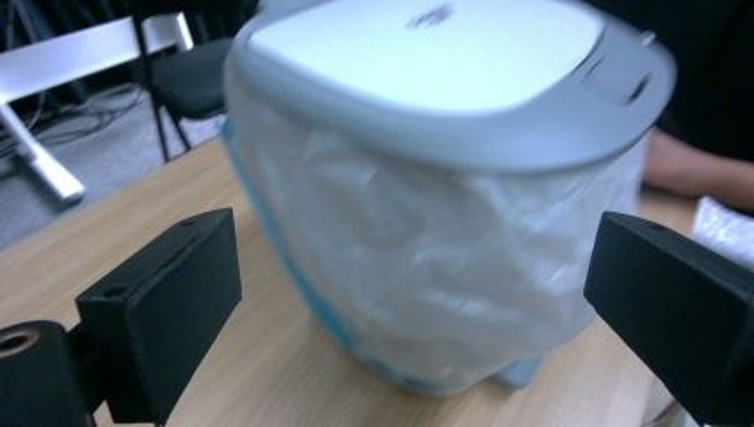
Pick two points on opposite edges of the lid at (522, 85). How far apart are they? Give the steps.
Physical size ≈ 18.5 cm
Edges: (249, 85), (671, 85)
Size in pixels = 671 − 249 = 422 px
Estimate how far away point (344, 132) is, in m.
0.15
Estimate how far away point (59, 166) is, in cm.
150.3
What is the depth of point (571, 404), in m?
0.30
